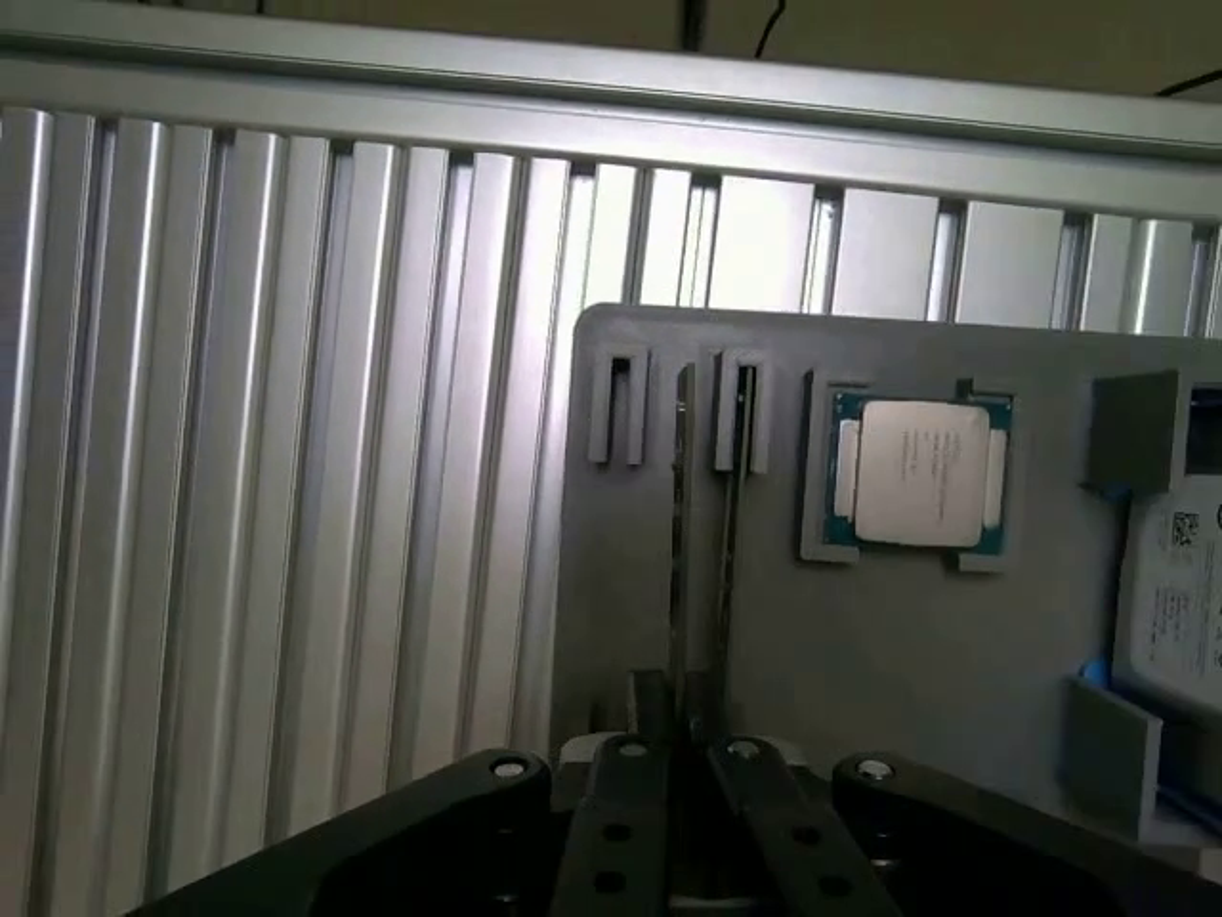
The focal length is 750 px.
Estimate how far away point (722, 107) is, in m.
0.242
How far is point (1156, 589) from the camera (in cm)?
20.9
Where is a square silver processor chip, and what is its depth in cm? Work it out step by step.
Pixel: (923, 449)
Edges: (913, 545), (918, 402)
Size in pixels = sqrt((918 - 913)^2 + (545 - 402)^2) = 143 px
Real size ≈ 4.2 cm
Depth = focal length * real size / size in pixels = 750 * 4.2 / 143 = 22.0 cm
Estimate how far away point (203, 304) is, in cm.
24.9
